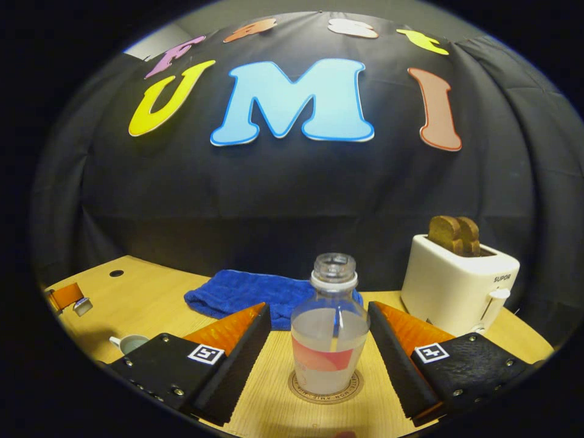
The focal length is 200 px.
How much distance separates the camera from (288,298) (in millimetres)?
329

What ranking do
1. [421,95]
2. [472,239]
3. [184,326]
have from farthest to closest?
[421,95]
[184,326]
[472,239]

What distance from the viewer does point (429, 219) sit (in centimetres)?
35.6

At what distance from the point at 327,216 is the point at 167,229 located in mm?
416

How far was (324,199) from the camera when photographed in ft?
1.231

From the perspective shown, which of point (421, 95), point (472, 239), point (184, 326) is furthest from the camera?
point (421, 95)

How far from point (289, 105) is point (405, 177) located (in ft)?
1.012

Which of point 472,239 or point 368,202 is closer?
point 472,239

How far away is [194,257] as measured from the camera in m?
0.446

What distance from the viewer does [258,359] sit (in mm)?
196

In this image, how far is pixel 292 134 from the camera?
360 mm

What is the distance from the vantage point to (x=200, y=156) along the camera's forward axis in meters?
0.391

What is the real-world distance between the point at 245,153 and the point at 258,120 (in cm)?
8.9

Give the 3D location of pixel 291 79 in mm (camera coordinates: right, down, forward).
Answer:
(-18, -376, 345)

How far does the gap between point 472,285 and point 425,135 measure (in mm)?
385

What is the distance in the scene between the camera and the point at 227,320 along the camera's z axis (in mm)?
111

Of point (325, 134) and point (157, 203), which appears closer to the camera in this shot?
point (325, 134)

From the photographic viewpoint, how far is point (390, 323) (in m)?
0.098

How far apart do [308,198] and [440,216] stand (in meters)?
0.248

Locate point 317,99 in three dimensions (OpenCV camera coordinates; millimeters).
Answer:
(44, -298, 343)

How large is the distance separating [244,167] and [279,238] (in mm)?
183

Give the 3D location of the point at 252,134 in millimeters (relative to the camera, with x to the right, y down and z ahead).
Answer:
(-89, -202, 368)

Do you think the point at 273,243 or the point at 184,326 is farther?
the point at 273,243
